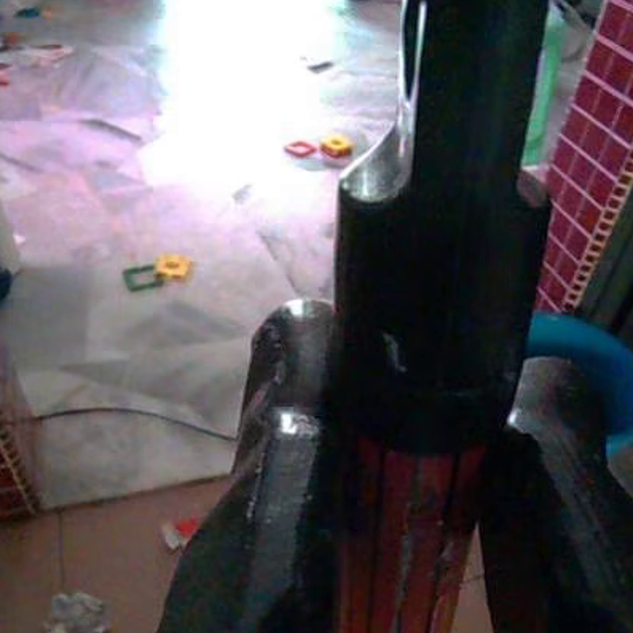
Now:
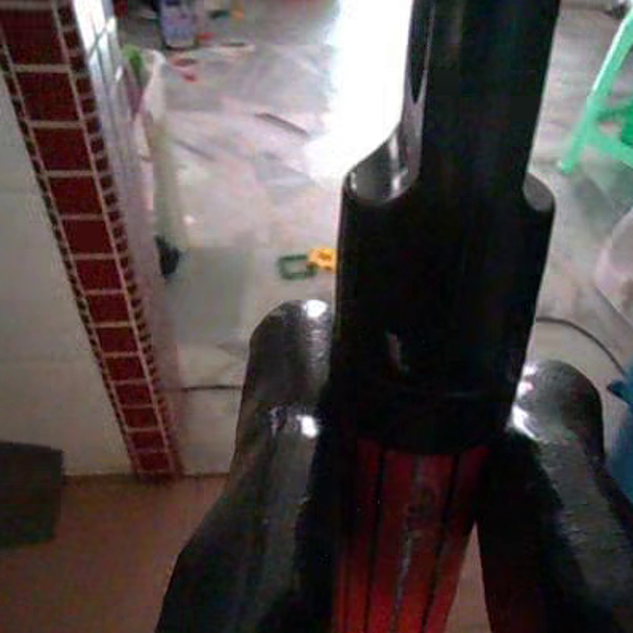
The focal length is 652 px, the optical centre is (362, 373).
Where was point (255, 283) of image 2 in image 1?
[101, 299]
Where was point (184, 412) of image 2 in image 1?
[35, 443]
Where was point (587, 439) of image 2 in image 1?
on the gripper
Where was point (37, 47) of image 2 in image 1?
out of view
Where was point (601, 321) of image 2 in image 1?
hidden
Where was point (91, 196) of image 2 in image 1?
out of view
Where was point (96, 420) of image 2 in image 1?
out of view
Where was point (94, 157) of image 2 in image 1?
out of view
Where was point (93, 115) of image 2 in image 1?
out of view
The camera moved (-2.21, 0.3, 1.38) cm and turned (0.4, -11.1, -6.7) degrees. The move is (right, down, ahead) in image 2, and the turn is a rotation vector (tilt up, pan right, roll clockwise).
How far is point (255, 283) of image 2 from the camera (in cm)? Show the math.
Same point in image 1: (101, 299)
Lens distortion: small
Corrected for the turn = (101, 299) rotated by (-0.4, 11.1, 6.7) degrees = (248, 286)
Parallax in x = 248 − 255 = -7 px, too small to triangulate
Estimated depth ≈ 134.4 cm
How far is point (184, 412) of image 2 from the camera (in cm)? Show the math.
Same point in image 1: (35, 443)
Lens distortion: small
Corrected for the turn = (35, 443) rotated by (-0.4, 11.1, 6.7) degrees = (175, 414)
Parallax in x = 175 − 184 = -9 px, too small to triangulate
Estimated depth ≈ 106.6 cm
